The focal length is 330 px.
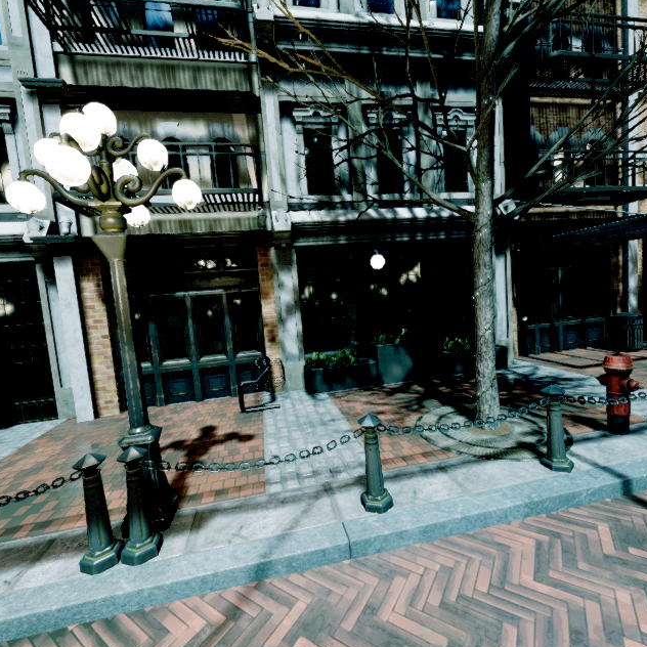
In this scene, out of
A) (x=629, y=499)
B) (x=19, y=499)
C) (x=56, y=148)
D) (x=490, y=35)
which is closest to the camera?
(x=56, y=148)

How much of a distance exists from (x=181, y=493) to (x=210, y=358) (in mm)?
3660

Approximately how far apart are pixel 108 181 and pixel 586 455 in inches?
214

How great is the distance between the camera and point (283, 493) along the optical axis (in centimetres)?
332

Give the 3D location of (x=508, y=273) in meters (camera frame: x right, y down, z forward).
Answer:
(4.34, -1.17, 7.71)

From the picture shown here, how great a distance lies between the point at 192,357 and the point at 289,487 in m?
4.22

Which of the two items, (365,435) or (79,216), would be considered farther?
(79,216)

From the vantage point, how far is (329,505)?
10.1ft

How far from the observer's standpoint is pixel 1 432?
5.86 meters

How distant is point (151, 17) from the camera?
21.6 ft

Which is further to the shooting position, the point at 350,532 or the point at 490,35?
the point at 490,35

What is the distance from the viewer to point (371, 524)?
276 cm

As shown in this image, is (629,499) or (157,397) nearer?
(629,499)

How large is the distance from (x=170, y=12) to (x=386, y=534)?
9644 mm

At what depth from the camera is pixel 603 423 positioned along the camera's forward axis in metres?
4.39

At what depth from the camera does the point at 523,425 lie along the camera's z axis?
443 centimetres

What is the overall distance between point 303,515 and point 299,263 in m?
5.11

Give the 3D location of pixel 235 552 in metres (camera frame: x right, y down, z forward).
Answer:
(-0.69, 1.80, 2.57)

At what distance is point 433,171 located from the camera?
7.35 metres

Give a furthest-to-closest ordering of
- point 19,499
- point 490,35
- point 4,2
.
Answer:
point 4,2 > point 490,35 > point 19,499

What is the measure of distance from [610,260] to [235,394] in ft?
33.6

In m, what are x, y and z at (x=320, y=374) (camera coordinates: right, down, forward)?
(-0.06, 1.02, 6.56)

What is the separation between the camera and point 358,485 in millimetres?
3353
